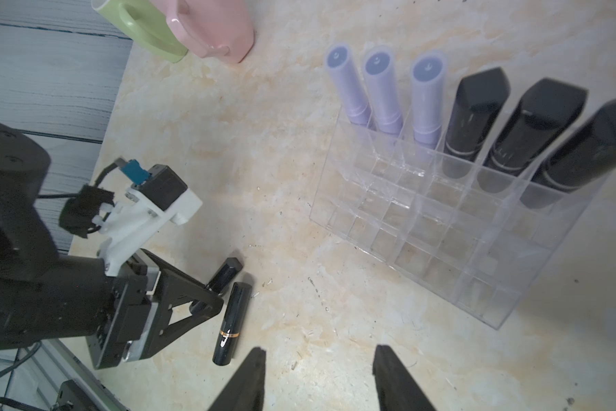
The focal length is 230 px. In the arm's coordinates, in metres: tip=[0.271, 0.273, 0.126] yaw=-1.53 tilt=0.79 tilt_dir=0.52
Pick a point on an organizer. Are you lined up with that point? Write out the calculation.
Organizer: at (458, 236)
Where the gripper would land, going straight down: (377, 312)
Error right in the image ≈ 0.065 m
Error up in the image ≈ 0.056 m
Image right, in the arm's axes = (cos(yaw), sin(yaw)) = (cos(-1.53), sin(-1.53)) = (0.041, -0.999)
Image up, in the arm's axes = (-sin(yaw), cos(yaw)) = (0.999, 0.041)
Move = error right · image right + error up · image up = 0.065 · (0.041, -0.999) + 0.056 · (0.999, 0.041) = (0.059, -0.063) m
Goal = tip + move = (0.271, 0.273) + (0.059, -0.063) = (0.330, 0.210) m
Length of the move = √(0.059² + (-0.063)²) = 0.086 m
Lined up (within 0.02 m)? 0.086 ≥ 0.02, so no
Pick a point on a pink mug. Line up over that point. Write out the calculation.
Pink mug: at (211, 26)
Where the gripper would land, going straight down: (377, 312)
Error right in the image ≈ -0.160 m
Error up in the image ≈ 0.284 m
Image right, in the arm's axes = (cos(yaw), sin(yaw)) = (cos(-1.53), sin(-1.53)) = (0.041, -0.999)
Image up, in the arm's axes = (-sin(yaw), cos(yaw)) = (0.999, 0.041)
Move = error right · image right + error up · image up = -0.160 · (0.041, -0.999) + 0.284 · (0.999, 0.041) = (0.277, 0.171) m
Goal = tip + move = (0.271, 0.273) + (0.277, 0.171) = (0.548, 0.444) m
Length of the move = √(0.277² + 0.171²) = 0.326 m
Lined up before the move (within 0.02 m)? 0.326 ≥ 0.02, so no
